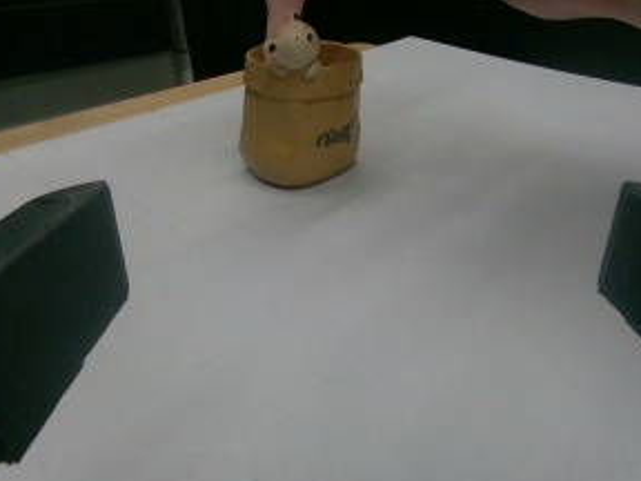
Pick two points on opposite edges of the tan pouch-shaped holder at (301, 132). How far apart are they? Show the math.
Real size ≈ 7.1 cm
Edge pixels: (298, 186), (302, 73)
Size in the image = √((302 − 298)² + (186 − 73)²) = 113 px
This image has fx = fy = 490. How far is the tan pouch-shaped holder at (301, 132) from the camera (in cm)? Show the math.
Distance from the camera = focal length × real size / size in the image = 490 × 7.1 / 113 = 30.8 cm
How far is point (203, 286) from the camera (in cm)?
24.0
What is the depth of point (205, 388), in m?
0.189
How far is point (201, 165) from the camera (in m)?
0.350
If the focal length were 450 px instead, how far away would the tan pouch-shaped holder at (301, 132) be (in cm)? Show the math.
Distance from the camera = focal length × real size / size in the image = 450 × 7.1 / 113 = 28.3 cm
